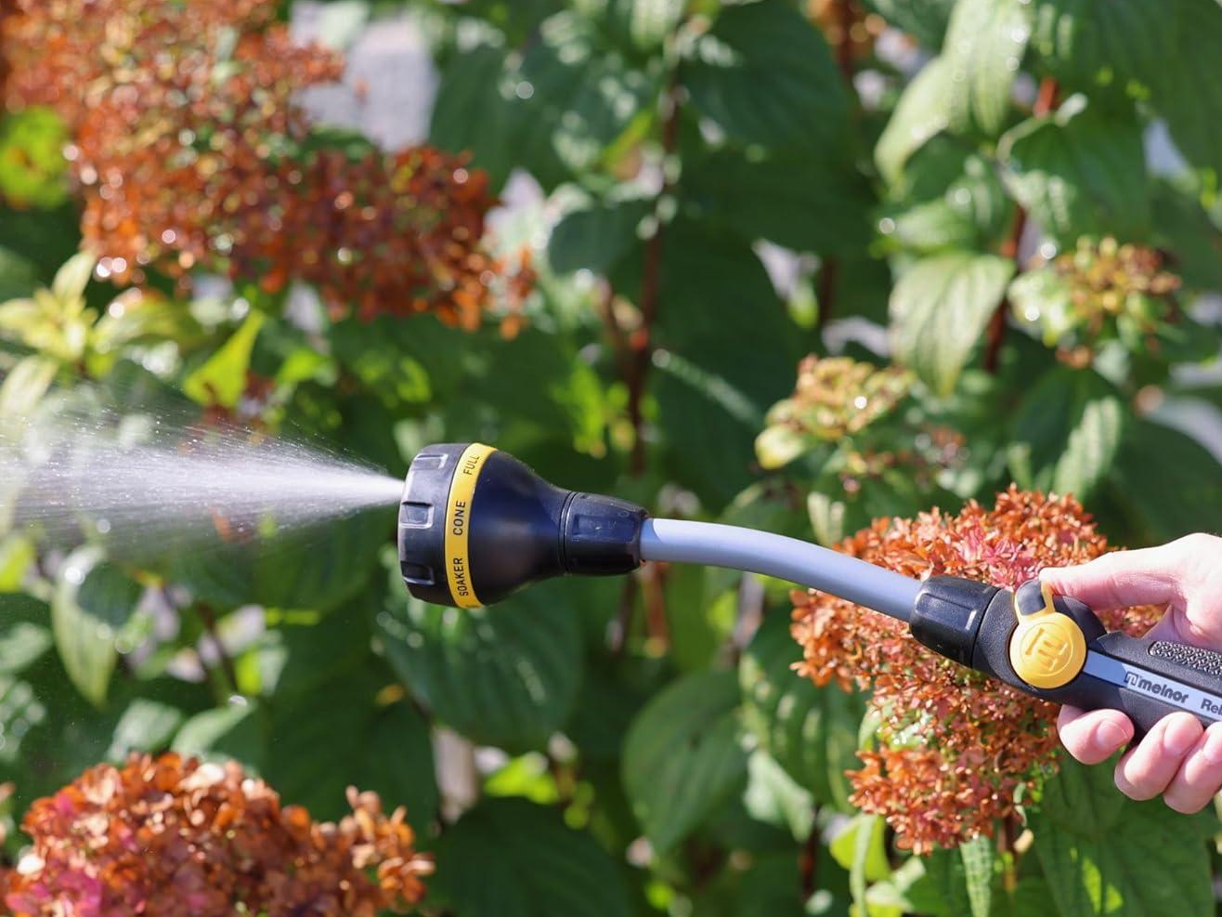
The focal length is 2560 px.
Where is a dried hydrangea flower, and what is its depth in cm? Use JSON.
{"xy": [932, 696], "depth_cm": 93.6}
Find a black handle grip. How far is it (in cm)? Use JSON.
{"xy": [1211, 691], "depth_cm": 90.2}
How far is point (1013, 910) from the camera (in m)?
1.046
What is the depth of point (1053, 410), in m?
1.214
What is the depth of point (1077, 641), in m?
0.895
